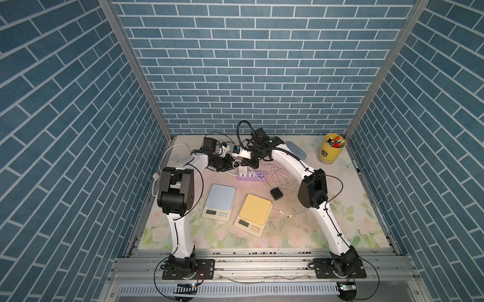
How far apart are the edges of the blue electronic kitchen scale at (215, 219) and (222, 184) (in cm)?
17.1
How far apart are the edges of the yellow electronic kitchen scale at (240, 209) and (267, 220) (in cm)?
13.6
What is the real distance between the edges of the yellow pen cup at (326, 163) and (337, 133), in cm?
17.6
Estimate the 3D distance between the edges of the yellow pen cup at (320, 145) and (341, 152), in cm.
12.5
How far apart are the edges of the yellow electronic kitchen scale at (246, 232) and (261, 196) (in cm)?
17.7
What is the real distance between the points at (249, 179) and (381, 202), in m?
0.69
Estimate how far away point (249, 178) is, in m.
1.01
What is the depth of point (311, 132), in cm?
125.2
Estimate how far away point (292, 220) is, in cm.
88.8
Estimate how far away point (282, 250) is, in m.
0.82
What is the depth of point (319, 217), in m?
0.68
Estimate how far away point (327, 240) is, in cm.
68.8
